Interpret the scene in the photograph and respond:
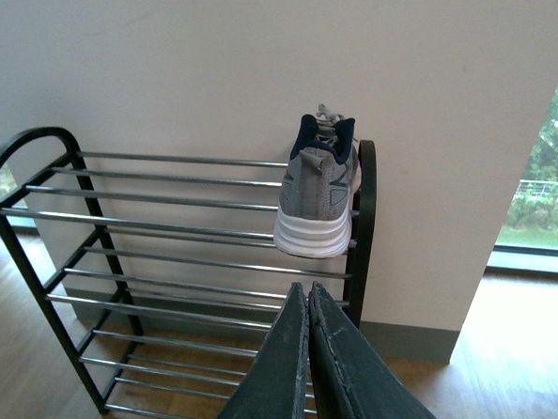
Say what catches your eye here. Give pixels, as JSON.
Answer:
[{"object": "rack", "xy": [164, 225]}]

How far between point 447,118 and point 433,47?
0.103 meters

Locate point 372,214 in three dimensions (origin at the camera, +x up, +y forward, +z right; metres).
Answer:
(-0.006, 0.402, 0.100)

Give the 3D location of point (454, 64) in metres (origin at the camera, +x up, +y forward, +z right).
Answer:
(0.189, 0.485, 0.229)

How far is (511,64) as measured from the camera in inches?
18.72

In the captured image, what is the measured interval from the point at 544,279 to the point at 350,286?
970 mm

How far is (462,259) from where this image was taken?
2.193 ft

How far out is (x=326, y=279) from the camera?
2.376 ft

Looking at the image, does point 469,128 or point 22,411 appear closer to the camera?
point 469,128

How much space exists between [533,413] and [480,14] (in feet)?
2.521

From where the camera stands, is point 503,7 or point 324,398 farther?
point 503,7

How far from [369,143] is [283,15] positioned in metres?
0.197

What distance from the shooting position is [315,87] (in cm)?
52.3

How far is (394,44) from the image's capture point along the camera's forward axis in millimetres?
479

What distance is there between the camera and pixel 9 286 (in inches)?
44.05

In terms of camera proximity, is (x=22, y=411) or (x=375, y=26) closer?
(x=375, y=26)

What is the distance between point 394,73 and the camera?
501 mm

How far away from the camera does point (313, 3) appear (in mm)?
462
